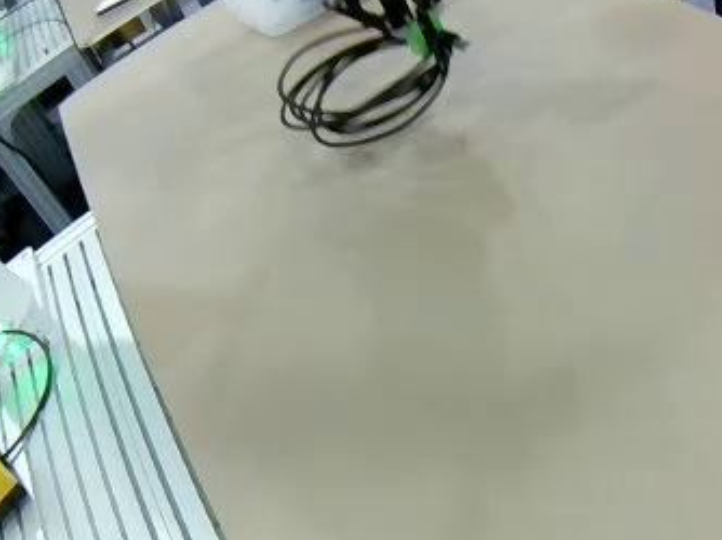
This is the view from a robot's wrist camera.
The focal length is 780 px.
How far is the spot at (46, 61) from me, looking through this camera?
Its depth is about 193.9 cm.
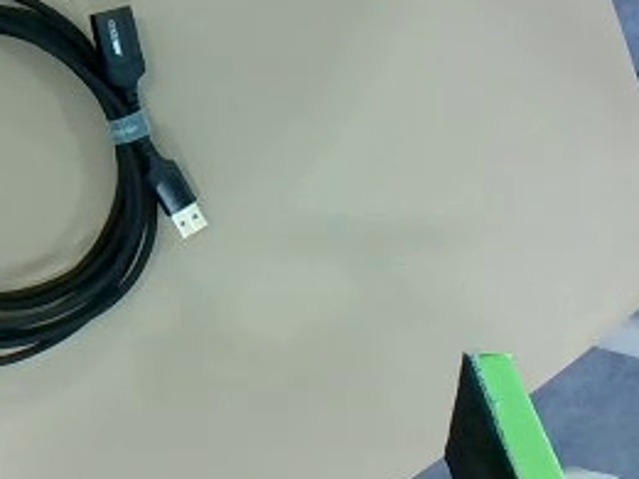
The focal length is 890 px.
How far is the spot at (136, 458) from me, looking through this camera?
Its depth is about 39.6 cm.
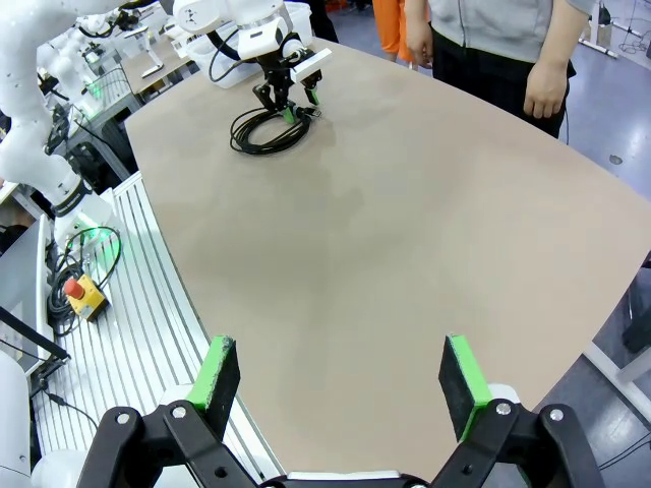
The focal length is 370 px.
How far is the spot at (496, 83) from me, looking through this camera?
Its depth is about 74.3 cm.
